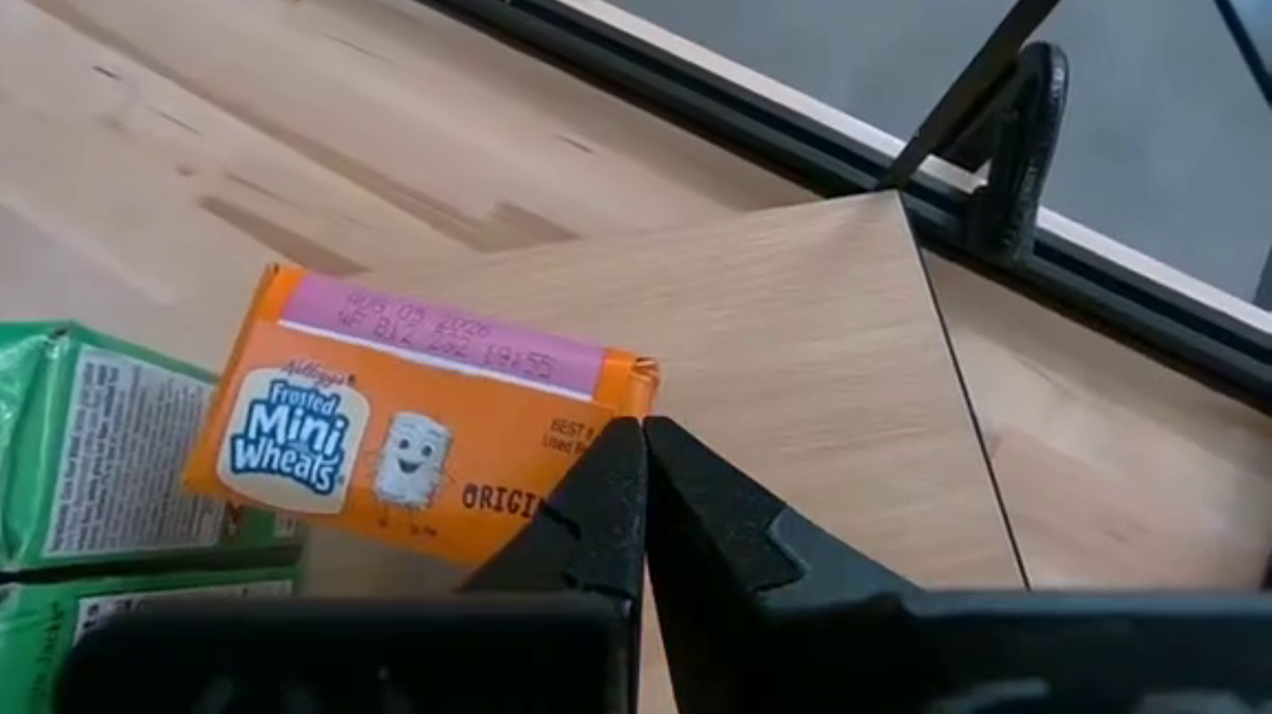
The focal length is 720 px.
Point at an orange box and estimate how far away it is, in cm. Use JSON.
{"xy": [406, 417], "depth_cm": 11.6}
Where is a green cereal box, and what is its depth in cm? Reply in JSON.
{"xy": [29, 419], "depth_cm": 12.2}
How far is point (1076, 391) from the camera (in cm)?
28.7
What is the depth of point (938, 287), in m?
0.30
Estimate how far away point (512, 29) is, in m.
0.34
